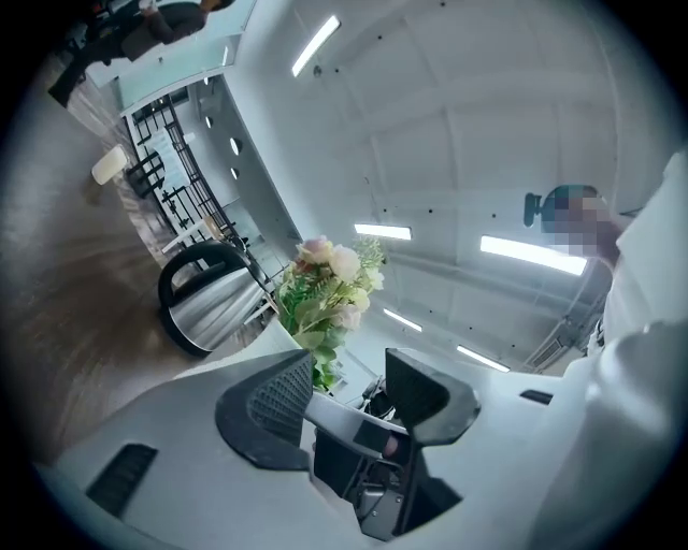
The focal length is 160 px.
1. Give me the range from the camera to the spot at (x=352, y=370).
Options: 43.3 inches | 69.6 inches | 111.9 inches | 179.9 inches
179.9 inches
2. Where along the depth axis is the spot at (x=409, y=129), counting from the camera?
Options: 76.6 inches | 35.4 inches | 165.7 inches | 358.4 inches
76.6 inches
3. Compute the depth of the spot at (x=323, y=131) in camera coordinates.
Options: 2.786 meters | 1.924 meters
2.786 meters
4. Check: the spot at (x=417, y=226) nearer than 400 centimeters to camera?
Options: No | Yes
Yes
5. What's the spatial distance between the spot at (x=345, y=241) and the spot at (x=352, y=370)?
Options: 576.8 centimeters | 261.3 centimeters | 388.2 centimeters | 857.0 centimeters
388.2 centimeters
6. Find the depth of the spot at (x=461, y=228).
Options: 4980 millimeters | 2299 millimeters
2299 millimeters
